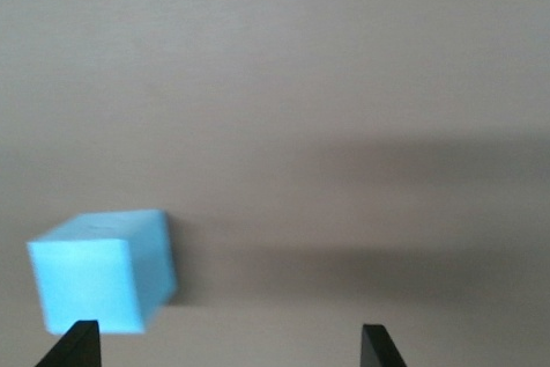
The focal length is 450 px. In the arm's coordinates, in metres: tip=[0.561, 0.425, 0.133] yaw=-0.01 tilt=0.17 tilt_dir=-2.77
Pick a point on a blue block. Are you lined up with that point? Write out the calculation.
Blue block: at (103, 266)
Where the gripper would land: (278, 222)
Offset right in the image ≈ -0.088 m
Offset up in the image ≈ -0.007 m
Image right, in the arm's axes = (cos(yaw), sin(yaw)) = (cos(-0.01), sin(-0.01)) = (1.000, -0.010)
Image up, in the arm's axes = (-sin(yaw), cos(yaw)) = (0.010, 1.000)
Move = offset right × image right + offset up × image up = -0.088 × (1.000, -0.010) + (-0.007) × (0.010, 1.000) = (-0.088, -0.006) m
Goal = tip + move = (0.561, 0.425) + (-0.088, -0.006) = (0.473, 0.419) m
Length of the move = √((-0.088)² + (-0.006)²) = 0.088 m
Lined up (within 0.02 m)? 0.088 ≥ 0.02, so no
